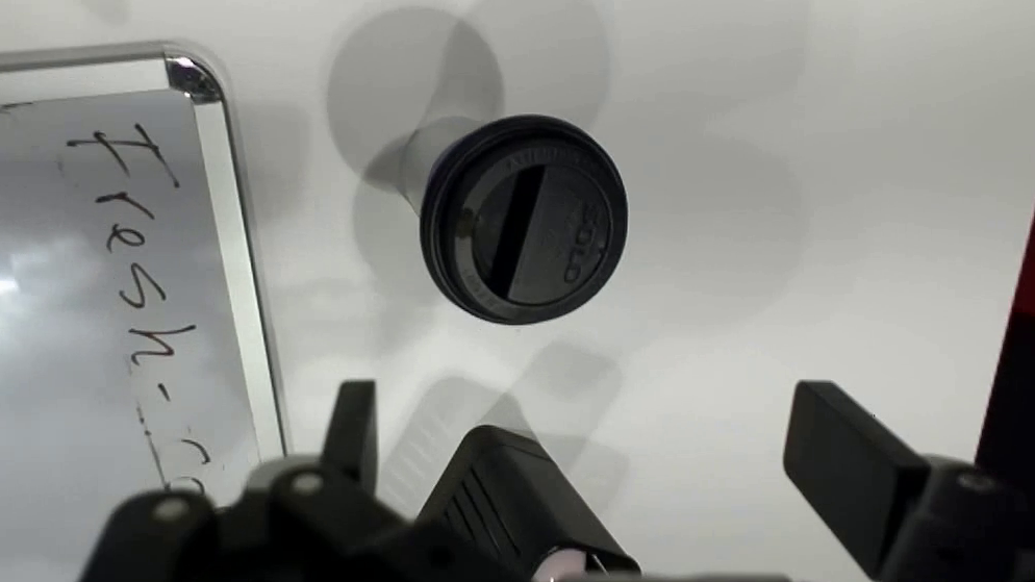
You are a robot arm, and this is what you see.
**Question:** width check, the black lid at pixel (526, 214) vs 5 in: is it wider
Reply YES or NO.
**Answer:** NO

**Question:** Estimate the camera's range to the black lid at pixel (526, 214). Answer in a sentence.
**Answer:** The depth of the black lid at pixel (526, 214) is 0.269 m.

